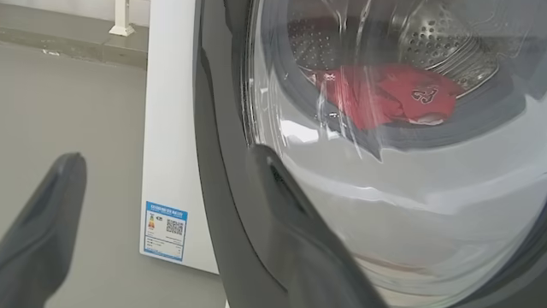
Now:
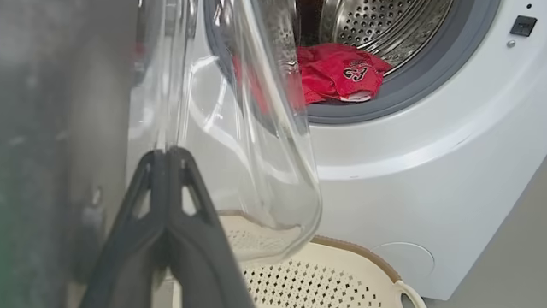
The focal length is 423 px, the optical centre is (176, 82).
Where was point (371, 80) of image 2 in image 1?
[442, 103]
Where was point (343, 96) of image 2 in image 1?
[411, 118]
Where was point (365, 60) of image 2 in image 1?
[434, 82]
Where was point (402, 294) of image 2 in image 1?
out of view
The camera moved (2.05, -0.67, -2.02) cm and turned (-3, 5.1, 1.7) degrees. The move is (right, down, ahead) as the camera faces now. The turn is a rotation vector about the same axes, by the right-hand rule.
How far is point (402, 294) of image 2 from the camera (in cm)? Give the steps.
Match in image 1: out of view, so can't triangulate
Depth by eye ≈ 51.0 cm
